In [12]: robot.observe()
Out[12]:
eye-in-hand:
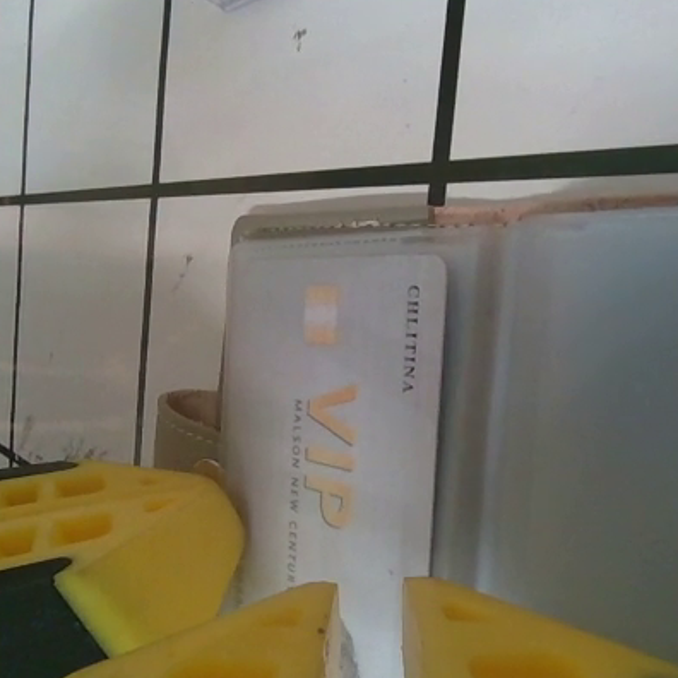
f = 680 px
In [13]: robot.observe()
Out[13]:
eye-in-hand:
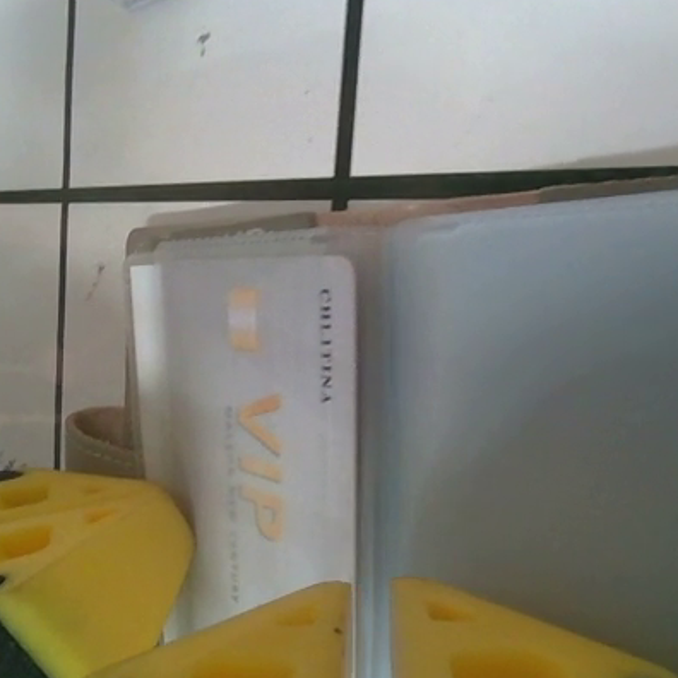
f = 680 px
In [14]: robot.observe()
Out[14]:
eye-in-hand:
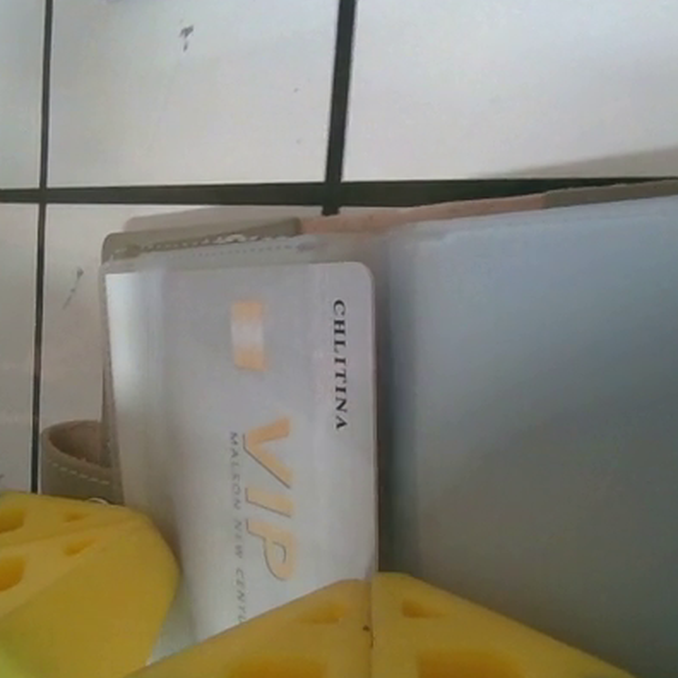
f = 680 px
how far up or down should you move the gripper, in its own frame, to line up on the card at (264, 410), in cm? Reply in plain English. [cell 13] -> It's 1.3 cm up.
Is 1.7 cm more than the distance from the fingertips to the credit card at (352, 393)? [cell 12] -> No.
